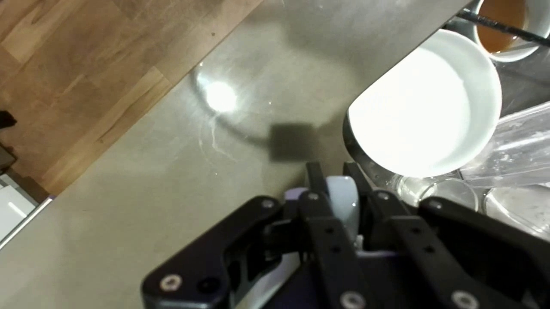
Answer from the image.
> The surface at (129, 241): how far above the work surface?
0.000 meters
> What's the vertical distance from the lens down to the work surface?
0.233 meters
